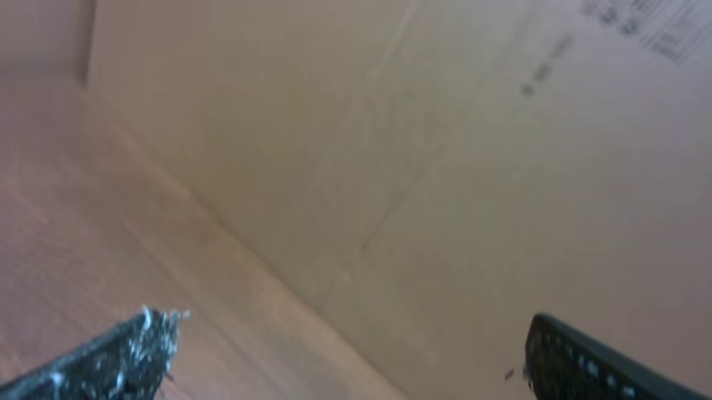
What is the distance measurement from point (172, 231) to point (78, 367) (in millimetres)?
684

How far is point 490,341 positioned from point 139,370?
55.4cm

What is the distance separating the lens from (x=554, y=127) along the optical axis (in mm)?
433

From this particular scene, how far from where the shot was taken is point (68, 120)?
78.1 cm

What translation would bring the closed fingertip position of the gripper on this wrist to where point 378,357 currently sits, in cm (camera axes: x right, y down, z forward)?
(4.7, 25.3, 55.6)

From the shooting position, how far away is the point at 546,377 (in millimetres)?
86

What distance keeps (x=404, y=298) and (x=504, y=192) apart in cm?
23.9

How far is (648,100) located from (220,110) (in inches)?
25.82

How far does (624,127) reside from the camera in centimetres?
40.0

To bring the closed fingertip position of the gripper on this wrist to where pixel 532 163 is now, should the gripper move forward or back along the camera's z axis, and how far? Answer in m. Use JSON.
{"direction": "forward", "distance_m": 0.359}

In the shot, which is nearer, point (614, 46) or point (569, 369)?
point (569, 369)

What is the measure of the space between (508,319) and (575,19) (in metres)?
0.393

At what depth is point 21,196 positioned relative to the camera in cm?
59.2

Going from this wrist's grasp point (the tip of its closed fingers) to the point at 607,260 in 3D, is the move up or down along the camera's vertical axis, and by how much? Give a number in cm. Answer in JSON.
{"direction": "down", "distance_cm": 4.1}

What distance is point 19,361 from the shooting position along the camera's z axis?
0.427 meters

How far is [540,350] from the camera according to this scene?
0.088 meters

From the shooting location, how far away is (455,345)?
56.9 cm

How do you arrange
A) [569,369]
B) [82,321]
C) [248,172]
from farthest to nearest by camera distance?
[248,172] > [82,321] > [569,369]

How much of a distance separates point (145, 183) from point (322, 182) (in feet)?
1.306

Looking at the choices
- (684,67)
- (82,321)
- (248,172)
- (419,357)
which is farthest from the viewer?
(248,172)

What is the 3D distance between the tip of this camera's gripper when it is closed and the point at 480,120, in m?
0.435

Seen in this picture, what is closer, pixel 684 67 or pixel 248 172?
pixel 684 67

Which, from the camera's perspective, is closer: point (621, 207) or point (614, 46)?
point (614, 46)

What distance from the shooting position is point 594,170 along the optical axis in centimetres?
42.3

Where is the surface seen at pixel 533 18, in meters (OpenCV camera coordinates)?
(0.211, -0.211, 0.419)

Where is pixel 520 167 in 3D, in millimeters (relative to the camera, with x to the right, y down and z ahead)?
(214, -40, 461)

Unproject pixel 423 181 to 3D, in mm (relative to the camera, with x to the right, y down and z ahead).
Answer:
(103, -24, 530)
